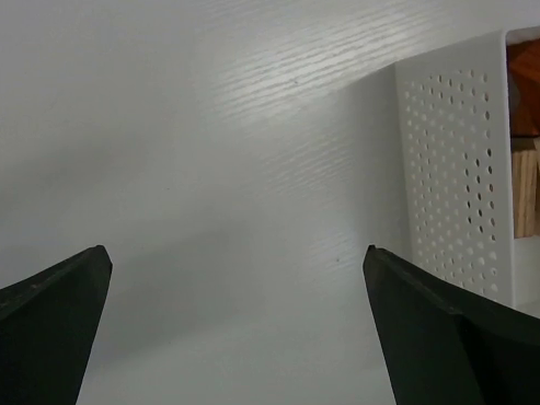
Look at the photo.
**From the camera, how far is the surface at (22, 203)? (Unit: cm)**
25.7 cm.

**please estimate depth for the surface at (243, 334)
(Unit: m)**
0.300 m.

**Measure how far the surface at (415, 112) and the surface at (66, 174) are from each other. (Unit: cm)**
22.2 cm.

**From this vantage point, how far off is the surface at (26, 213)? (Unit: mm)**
258 mm.

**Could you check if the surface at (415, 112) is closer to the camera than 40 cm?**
Yes.

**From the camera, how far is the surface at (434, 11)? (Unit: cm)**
28.8 cm.

